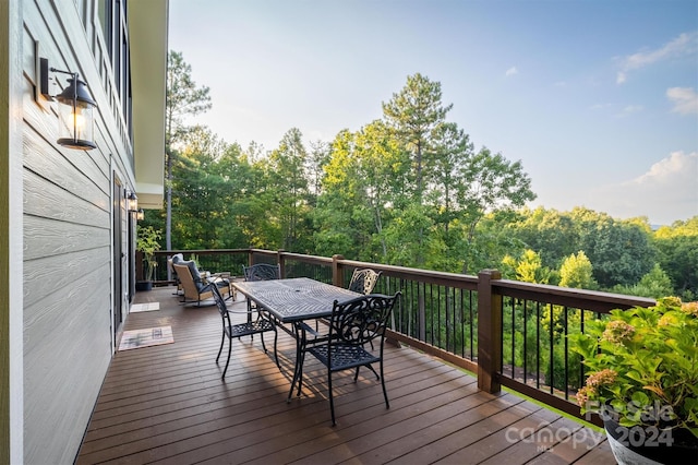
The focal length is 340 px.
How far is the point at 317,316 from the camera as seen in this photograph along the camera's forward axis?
283 cm

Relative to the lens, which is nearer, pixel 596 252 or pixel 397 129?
pixel 397 129

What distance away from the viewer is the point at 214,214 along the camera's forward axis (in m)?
18.6

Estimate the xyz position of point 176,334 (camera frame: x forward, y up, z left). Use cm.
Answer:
(478, -145, 246)

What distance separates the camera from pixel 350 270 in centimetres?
552

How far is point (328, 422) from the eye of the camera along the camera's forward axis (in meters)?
2.47

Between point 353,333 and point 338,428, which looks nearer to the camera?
point 338,428

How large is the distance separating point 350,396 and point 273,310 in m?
1.00

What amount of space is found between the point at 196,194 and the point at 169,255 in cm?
931

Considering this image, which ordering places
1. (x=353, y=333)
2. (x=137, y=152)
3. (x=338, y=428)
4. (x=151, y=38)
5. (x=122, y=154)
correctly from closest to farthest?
1. (x=338, y=428)
2. (x=353, y=333)
3. (x=122, y=154)
4. (x=151, y=38)
5. (x=137, y=152)

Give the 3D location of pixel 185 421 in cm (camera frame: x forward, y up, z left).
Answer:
(251, -141, 122)

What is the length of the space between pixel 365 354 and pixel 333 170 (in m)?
15.4

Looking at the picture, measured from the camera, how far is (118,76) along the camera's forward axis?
16.2ft

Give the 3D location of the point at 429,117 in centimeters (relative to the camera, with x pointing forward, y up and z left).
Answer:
(1703, 585, -407)

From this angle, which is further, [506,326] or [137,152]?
[506,326]

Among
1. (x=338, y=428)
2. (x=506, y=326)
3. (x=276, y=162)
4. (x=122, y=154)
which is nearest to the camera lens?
(x=338, y=428)

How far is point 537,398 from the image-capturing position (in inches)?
102

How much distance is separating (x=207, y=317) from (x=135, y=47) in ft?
18.7

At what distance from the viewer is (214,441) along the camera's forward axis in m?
2.25

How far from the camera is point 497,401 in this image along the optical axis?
2781 mm

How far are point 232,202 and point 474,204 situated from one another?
508 inches

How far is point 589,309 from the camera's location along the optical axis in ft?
7.19

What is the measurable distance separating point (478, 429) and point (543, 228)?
2509 cm
